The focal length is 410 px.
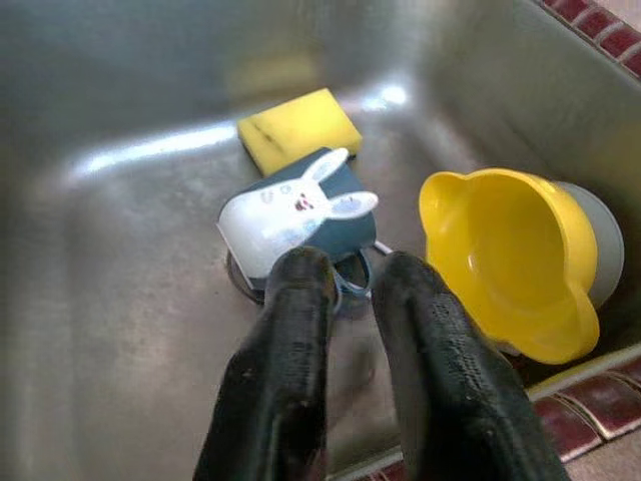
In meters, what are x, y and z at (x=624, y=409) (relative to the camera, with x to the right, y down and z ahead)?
(0.079, 0.045, 0.105)

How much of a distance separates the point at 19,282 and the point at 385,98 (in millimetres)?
324

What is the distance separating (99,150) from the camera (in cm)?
31.6

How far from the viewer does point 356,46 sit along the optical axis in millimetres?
344

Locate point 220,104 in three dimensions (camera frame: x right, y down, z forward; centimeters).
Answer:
(-8.7, -11.3, 34.1)

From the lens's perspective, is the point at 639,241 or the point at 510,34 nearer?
the point at 639,241

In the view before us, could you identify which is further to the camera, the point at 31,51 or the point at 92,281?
the point at 92,281

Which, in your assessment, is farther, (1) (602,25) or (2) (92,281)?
(2) (92,281)

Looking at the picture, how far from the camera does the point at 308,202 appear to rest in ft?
0.831

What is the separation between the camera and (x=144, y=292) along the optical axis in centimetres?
29.0

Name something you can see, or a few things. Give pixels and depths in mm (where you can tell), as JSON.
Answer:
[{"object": "yellow sponge", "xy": [299, 127], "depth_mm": 340}, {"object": "steel sink", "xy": [119, 302], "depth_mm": 285}, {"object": "yellow cup", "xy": [507, 261]}]

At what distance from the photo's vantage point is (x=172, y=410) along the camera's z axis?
25.1 centimetres

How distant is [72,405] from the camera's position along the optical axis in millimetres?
242

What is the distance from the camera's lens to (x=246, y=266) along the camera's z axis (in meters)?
0.250

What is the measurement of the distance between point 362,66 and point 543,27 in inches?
5.86

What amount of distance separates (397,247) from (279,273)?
9.12 inches

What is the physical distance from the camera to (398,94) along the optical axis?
37.4cm

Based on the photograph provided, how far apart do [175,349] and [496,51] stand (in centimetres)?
31.1
